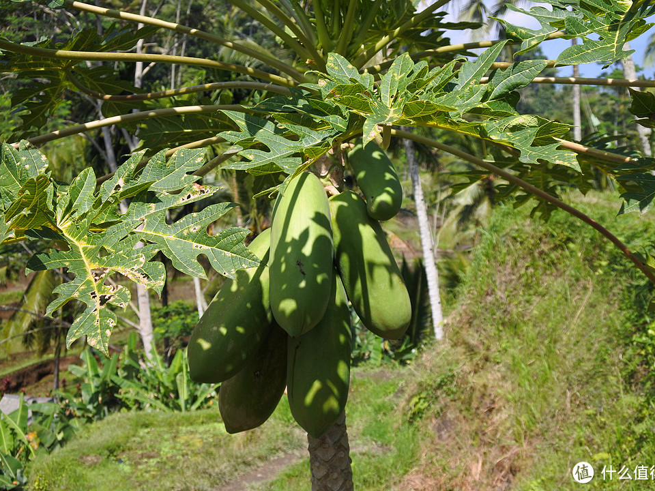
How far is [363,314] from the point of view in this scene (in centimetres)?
121

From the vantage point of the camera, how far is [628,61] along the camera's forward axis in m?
12.2

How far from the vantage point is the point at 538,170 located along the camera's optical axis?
2.03 metres

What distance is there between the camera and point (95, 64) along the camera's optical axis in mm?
10142

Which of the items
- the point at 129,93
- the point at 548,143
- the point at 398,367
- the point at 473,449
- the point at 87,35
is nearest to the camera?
the point at 548,143

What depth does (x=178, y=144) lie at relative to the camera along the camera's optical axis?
191cm

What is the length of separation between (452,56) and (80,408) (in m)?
6.21

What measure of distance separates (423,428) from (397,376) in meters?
3.84

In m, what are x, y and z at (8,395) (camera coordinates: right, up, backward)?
(-6.41, -3.02, -10.69)

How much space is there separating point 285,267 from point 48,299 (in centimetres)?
1136

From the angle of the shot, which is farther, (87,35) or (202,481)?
(202,481)

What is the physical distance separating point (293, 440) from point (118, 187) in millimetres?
5515

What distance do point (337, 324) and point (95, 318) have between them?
50cm

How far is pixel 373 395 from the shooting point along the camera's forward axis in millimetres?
7670

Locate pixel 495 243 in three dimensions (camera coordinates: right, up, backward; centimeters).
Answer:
(167, 2, -535)

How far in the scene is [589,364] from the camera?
419 cm

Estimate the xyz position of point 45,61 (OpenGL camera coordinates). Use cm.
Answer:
(-85, 55, -160)

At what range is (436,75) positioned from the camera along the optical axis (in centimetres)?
120

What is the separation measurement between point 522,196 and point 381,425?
4.66m

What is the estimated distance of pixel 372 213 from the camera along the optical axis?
122 centimetres

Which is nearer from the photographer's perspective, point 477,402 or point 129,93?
point 129,93

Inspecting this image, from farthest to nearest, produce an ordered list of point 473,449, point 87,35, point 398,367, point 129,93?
point 398,367
point 473,449
point 129,93
point 87,35

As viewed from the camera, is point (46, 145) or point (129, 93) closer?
point (129, 93)
